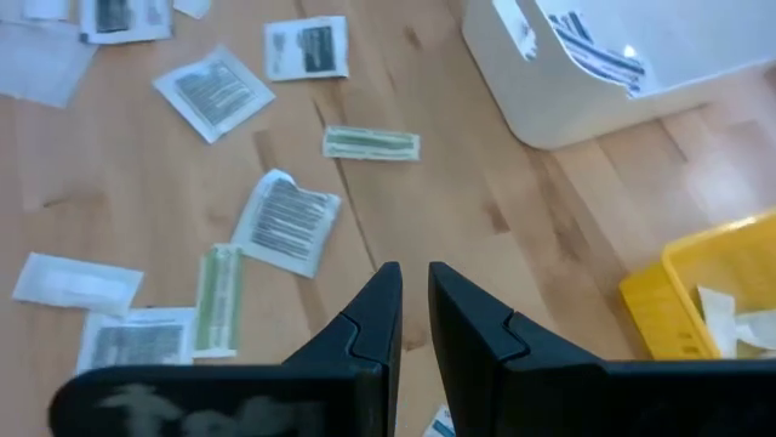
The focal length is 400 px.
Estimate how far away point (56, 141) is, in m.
0.233
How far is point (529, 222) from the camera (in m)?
0.244
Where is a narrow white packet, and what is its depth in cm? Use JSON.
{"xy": [289, 213], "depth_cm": 22.8}
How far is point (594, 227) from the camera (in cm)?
24.8
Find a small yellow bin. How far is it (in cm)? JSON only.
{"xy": [720, 260], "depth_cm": 24.4}
